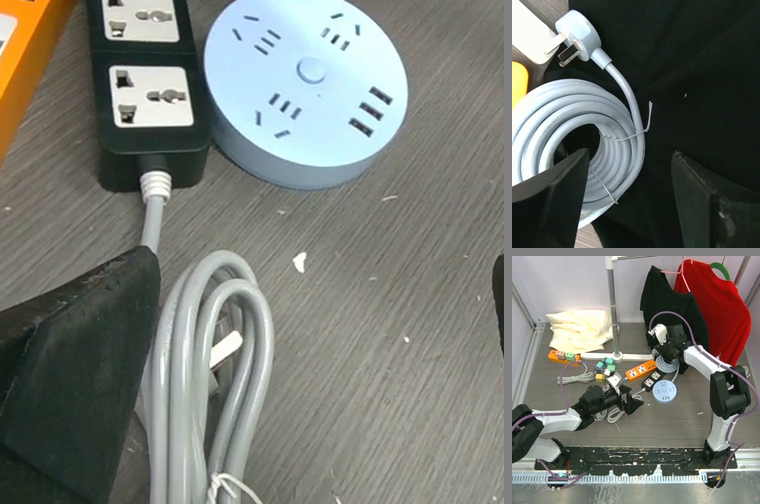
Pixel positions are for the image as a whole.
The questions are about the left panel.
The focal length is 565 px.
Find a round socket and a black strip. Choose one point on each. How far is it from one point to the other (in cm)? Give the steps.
Round socket: pixel (310, 87), depth: about 28.5 cm
Black strip: pixel (141, 61), depth: about 26.0 cm
Difference in the image plane: about 7.8 cm
Depth difference = 28.5 - 26.0 = 2.5 cm
Distance = sqrt(difference in the image plane^2 + depth difference^2) = sqrt(7.8^2 + 2.5^2) = 8.2 cm
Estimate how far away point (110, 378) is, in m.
0.116
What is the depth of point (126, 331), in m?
0.124
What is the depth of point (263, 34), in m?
0.287
